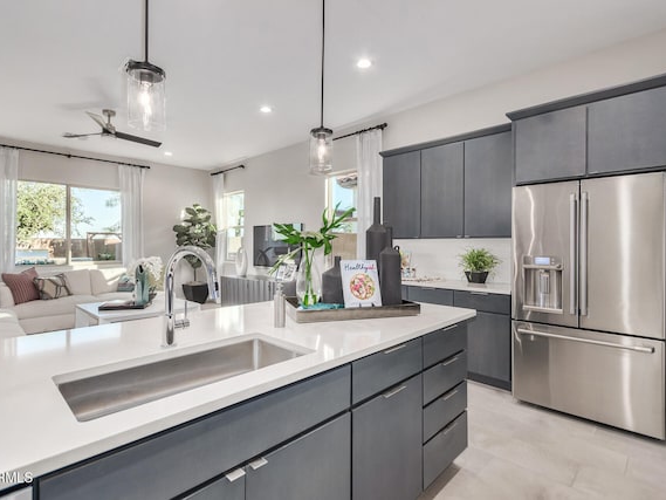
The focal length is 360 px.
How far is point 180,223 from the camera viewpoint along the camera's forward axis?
724 centimetres

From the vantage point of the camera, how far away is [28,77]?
3.40 meters

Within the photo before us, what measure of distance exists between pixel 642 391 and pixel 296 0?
338cm

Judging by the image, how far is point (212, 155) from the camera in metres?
6.47

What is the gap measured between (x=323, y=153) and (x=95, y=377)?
184 cm

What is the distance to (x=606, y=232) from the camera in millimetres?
2487

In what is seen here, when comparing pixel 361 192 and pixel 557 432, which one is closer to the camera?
pixel 557 432

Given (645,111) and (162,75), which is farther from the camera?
(645,111)

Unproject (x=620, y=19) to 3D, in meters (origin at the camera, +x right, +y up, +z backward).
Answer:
(2.04, 1.64, -2.61)

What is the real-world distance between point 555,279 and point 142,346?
2721 millimetres

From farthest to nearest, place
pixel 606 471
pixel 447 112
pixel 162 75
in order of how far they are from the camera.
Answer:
pixel 447 112 → pixel 606 471 → pixel 162 75

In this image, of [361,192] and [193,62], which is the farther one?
[361,192]

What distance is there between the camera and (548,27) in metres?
2.68

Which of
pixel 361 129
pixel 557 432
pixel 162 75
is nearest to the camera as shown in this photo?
pixel 162 75

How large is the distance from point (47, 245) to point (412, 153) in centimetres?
587

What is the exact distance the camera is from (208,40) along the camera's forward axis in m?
2.82

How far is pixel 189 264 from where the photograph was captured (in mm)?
7198

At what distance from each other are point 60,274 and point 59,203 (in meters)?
1.43

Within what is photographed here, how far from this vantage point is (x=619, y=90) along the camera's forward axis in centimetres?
246

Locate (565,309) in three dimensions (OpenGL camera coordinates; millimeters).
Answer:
(1673, -429, -2635)

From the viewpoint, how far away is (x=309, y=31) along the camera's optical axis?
8.88 feet

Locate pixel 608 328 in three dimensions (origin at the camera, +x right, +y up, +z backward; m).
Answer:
(1.85, -0.53, -2.48)

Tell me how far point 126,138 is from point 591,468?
16.1ft
